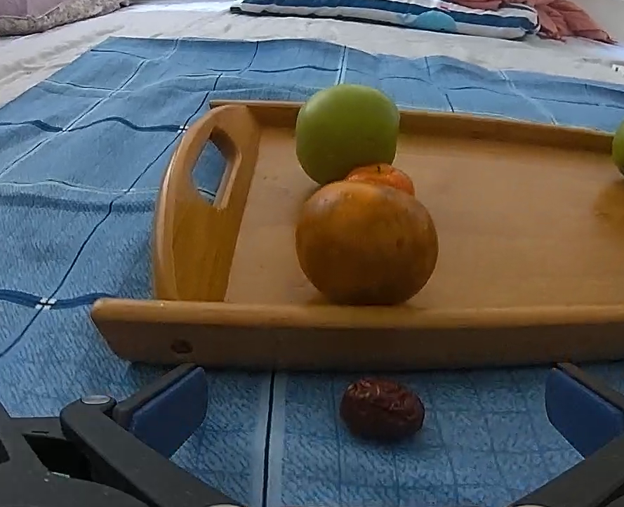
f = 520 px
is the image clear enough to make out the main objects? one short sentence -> Yes, the tray and nearby objects are clear enough, though the picture is a little soft.
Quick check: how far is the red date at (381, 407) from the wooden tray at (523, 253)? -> Around 136 millimeters
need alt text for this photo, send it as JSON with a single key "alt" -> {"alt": "Gripper view of a wooden tray holding round fruit on a blue cloth, with a wrinkled dried date in front of the tray"}
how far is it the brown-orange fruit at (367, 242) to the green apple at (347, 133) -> Around 104 millimeters
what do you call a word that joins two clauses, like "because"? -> a conjunction
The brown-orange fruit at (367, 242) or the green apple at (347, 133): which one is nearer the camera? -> The brown-orange fruit
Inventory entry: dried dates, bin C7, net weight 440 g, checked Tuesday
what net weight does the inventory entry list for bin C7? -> The entry lists a net weight of 440 g.
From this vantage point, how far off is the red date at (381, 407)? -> Around 151 millimeters
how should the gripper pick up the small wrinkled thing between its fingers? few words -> close slowly, squeeze lightly
